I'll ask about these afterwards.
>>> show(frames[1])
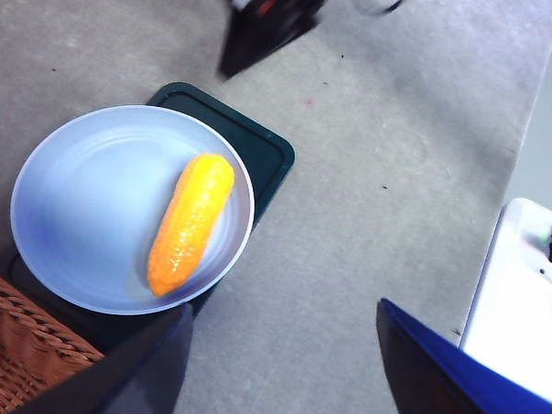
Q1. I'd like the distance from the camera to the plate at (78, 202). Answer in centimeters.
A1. 39.2 centimetres

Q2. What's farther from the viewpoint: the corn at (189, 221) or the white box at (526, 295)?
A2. The white box

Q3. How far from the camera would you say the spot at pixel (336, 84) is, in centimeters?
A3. 51.5 centimetres

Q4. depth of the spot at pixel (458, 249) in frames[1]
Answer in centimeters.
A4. 44.2 centimetres

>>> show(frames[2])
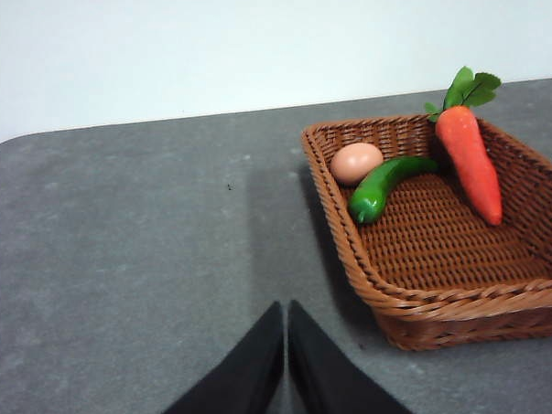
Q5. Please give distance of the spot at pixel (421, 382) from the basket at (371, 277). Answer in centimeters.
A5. 7.4 centimetres

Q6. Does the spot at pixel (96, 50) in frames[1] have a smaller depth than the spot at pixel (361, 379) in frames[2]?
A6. No

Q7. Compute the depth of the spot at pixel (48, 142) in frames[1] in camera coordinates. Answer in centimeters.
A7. 38.2 centimetres

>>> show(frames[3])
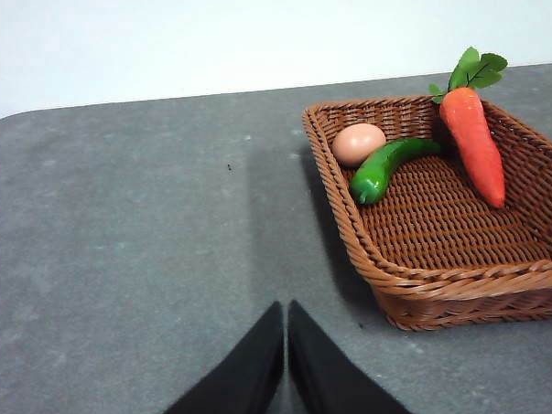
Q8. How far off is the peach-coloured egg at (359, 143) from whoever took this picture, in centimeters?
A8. 41.3 centimetres

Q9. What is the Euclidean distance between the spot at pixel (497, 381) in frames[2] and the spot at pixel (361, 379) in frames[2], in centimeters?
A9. 21.1 centimetres

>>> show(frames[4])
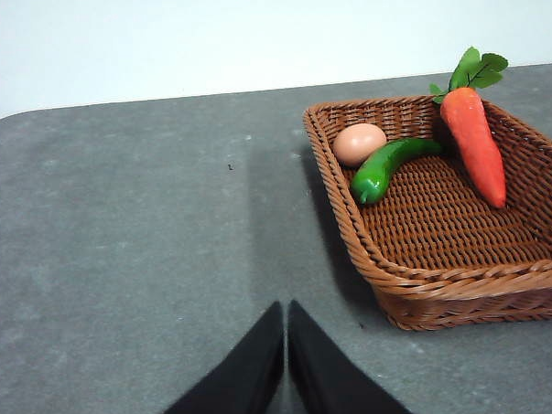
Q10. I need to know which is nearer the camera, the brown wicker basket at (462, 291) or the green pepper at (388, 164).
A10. The brown wicker basket

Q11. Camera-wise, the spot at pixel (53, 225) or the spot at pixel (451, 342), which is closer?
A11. The spot at pixel (451, 342)

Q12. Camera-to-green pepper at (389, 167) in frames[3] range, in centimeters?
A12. 37.9 centimetres

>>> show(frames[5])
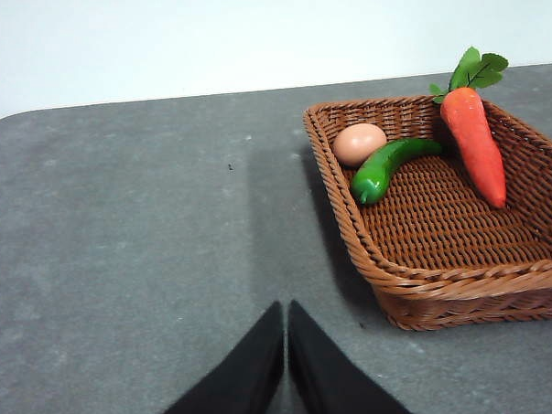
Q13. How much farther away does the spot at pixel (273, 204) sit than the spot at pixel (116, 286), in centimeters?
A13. 8.8 centimetres

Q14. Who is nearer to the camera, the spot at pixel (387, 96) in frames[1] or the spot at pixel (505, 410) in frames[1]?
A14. The spot at pixel (505, 410) in frames[1]

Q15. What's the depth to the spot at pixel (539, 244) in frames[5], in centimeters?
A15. 31.1 centimetres

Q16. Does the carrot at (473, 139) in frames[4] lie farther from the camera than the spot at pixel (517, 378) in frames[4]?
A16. Yes

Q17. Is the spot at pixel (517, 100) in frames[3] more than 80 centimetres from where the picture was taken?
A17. No

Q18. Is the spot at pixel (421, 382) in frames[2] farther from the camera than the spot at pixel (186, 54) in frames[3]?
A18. No

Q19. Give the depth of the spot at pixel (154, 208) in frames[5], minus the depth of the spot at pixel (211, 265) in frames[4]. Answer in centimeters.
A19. 7.8 centimetres

